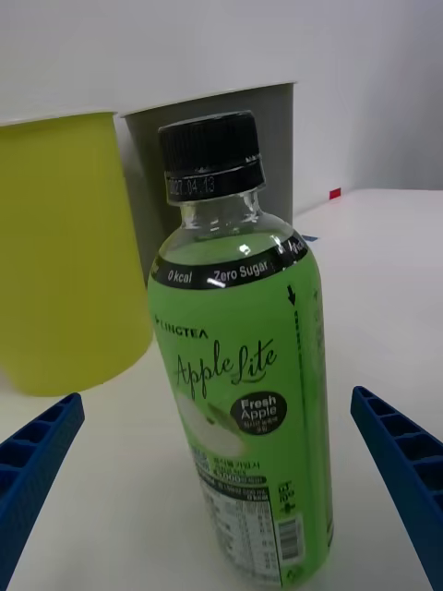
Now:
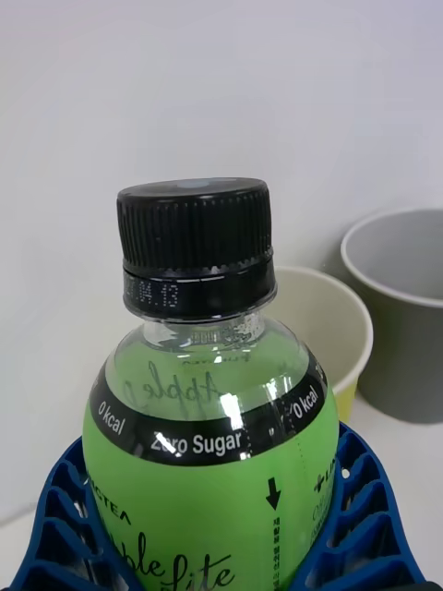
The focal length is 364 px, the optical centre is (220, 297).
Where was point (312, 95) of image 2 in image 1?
out of view
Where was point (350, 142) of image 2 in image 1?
[116, 18]
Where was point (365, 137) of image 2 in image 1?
[132, 17]
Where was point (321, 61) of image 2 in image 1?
out of view
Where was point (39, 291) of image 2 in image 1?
out of view
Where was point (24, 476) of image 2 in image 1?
out of view
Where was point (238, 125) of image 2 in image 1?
out of view
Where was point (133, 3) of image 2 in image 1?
out of view
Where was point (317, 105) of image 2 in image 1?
out of view
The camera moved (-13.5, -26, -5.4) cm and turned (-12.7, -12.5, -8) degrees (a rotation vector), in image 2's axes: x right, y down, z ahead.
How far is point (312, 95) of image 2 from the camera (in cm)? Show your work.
In image 1: out of view, so can't triangulate
Depth by eye: about 37.5 cm
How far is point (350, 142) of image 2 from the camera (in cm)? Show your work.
In image 1: (116, 18)
Lens distortion: small
Without the rotation = (116, 18) rotated by (12.7, 12.5, 8) degrees = (237, -136)
Parallax in y = -136 - 142 = -278 px
Pixels from centre = -136 - 297 = -433 px
Depth = (focal length * move down - pixels from centre * move ahead) / parallax = (364 * (-26) - (-433) * (-5.4)) / (-278) = (-9464 - 2338.2) / (-278) = -11802.2 / (-278) = 42.5 cm
